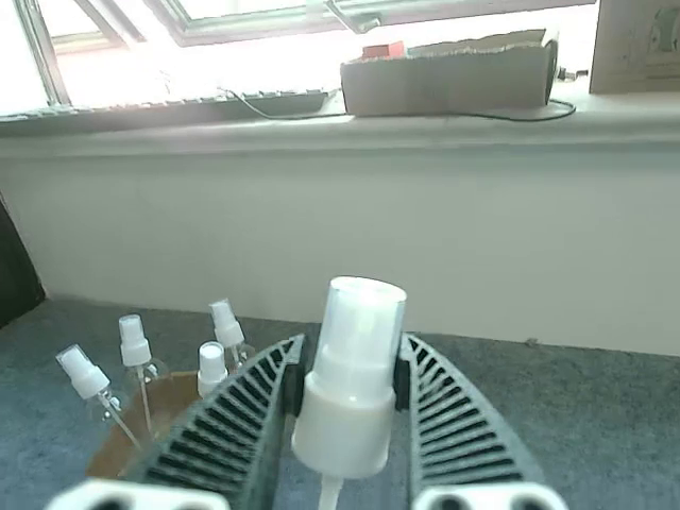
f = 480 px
| distance from the surface at (471,55) to the pale wall at (478,235) | 0.18 m |
| the surface at (215,180) / the surface at (312,319) distance | 0.21 m |
| range to the surface at (593,67) | 0.42 m |
| viewer distance to the pale wall at (478,235) | 0.49 m |
| the surface at (51,446) depth | 0.48 m |
